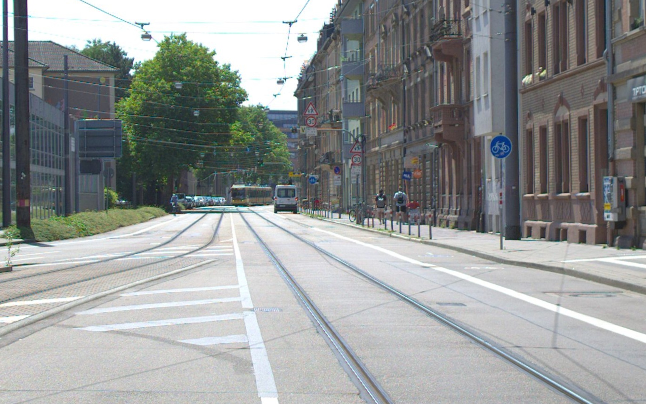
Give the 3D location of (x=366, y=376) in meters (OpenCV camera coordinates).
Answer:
(0.36, 1.43, 13.30)

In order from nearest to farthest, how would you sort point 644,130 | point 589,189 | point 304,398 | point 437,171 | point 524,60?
point 304,398 → point 644,130 → point 589,189 → point 524,60 → point 437,171

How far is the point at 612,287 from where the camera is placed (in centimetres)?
2631

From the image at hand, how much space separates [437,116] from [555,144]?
2921 cm

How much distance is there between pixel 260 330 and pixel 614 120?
960 inches

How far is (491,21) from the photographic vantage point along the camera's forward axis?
55677mm

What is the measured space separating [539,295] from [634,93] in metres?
15.3

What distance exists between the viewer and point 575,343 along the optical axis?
653 inches

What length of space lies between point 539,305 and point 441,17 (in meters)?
52.8

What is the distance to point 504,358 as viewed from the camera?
49.1 feet

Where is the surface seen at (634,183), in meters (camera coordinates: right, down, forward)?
(7.18, -0.42, 37.39)

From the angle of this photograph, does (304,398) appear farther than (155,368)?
No

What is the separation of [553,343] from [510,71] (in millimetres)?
36807

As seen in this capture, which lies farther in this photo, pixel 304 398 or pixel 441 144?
pixel 441 144

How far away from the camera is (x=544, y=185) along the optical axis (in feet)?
164

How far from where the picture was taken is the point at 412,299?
23051 millimetres

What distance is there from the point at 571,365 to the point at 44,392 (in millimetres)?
4776

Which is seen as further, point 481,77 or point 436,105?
point 436,105

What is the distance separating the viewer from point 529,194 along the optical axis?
48.2 m

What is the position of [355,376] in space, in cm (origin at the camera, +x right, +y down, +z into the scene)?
(27, 144, 1338)

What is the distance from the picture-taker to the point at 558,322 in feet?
63.2

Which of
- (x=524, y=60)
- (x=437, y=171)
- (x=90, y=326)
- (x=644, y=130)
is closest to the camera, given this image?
(x=90, y=326)

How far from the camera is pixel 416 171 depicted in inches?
3085
